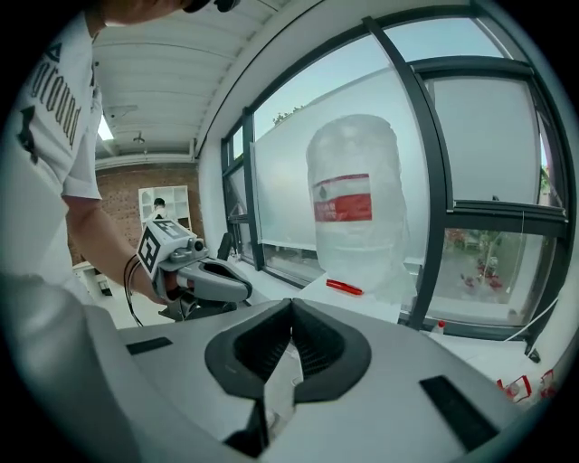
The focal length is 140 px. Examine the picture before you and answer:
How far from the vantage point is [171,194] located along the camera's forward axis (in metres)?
2.211

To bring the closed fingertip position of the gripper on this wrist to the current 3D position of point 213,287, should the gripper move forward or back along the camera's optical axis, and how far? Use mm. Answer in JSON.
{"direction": "forward", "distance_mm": 50}

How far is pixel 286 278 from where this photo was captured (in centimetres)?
141.7

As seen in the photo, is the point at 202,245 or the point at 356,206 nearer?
the point at 202,245

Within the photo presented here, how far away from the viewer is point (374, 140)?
241mm

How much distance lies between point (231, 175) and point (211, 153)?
0.614 meters

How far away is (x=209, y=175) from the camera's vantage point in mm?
2056

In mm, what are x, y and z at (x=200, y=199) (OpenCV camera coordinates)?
(-2063, -719, 2705)

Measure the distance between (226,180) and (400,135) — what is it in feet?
8.006

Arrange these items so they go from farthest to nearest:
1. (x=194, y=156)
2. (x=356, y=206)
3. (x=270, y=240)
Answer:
(x=194, y=156) > (x=270, y=240) > (x=356, y=206)

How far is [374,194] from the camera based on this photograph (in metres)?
0.256

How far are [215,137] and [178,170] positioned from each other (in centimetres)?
127.2

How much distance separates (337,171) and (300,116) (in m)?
1.098

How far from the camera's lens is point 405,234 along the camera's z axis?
27.4 centimetres

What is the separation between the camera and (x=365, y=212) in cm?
26.7

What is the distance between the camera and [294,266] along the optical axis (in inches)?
58.54

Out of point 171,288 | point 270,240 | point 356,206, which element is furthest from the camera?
point 270,240

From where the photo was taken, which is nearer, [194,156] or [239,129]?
[239,129]

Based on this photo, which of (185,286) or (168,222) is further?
(168,222)

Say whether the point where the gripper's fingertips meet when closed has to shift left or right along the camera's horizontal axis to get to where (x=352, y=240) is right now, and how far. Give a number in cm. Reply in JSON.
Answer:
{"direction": "right", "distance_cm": 14.4}

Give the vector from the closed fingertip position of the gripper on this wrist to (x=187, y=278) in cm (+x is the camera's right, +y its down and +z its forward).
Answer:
(-13.4, 1.1, 4.7)

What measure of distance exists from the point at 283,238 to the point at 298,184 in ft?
1.891

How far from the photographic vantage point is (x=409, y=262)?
0.646m

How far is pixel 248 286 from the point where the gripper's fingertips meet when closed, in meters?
0.096

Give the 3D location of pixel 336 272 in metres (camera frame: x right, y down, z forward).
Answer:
(0.121, 0.114, 0.355)

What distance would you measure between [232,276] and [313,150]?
0.366 meters

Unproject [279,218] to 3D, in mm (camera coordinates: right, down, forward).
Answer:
(-132, -133, 1407)
